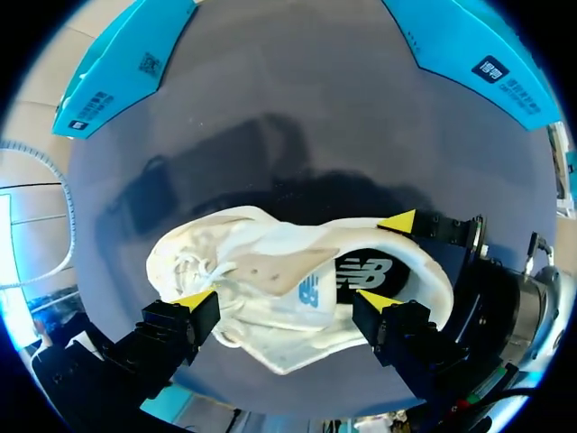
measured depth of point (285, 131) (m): 0.190
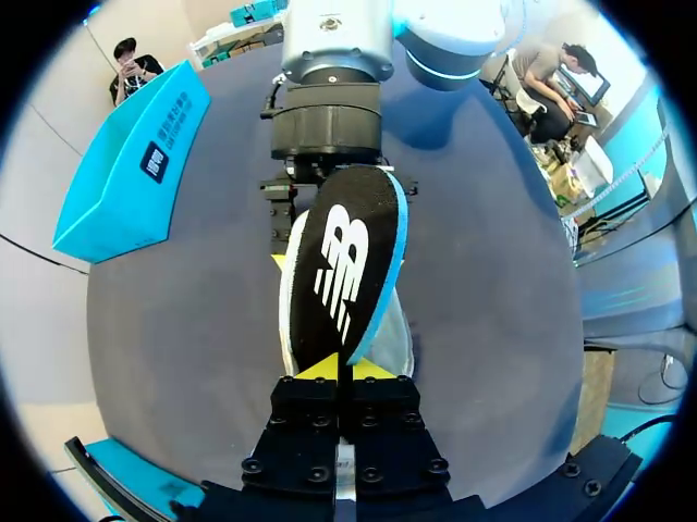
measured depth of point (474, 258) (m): 0.251
